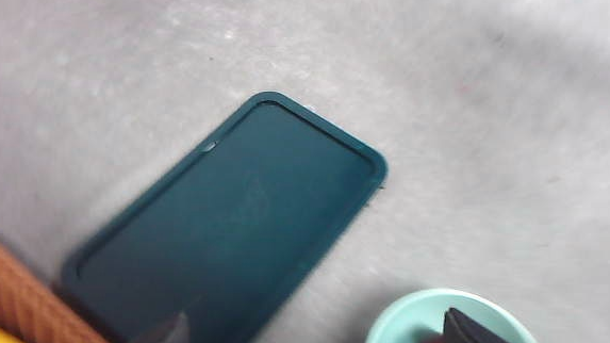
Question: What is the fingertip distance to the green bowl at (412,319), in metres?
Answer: 0.26 m away.

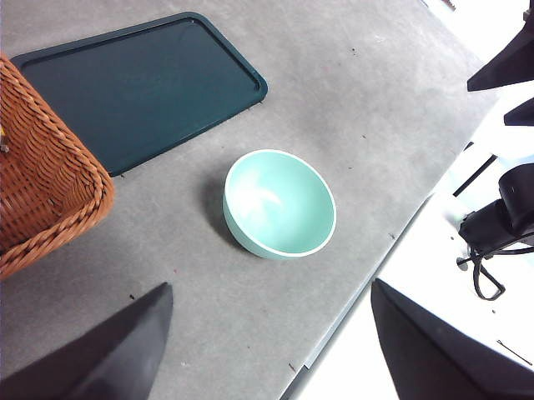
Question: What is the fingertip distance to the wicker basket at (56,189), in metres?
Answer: 0.28 m away.

